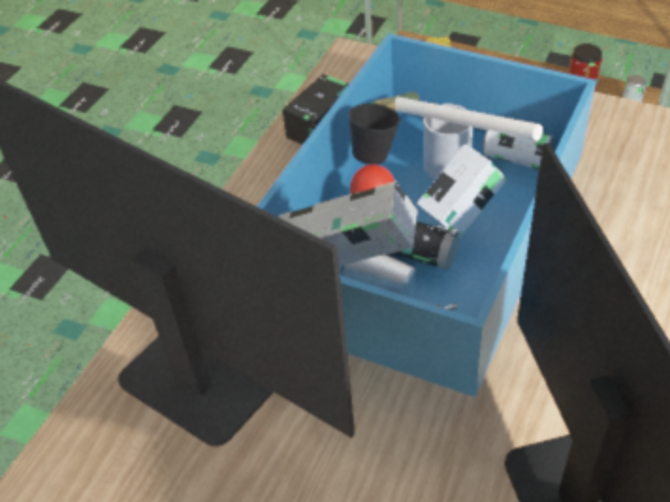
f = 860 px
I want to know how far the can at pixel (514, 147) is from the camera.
around 1.57 m
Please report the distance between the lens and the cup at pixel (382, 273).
around 1.36 m
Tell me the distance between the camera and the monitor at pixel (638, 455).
around 0.91 m
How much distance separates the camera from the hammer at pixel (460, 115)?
around 1.48 m
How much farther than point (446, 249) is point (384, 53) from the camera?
around 0.22 m
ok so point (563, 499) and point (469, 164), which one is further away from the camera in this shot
point (469, 164)
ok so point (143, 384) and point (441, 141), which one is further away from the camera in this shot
point (441, 141)
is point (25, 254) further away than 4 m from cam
no
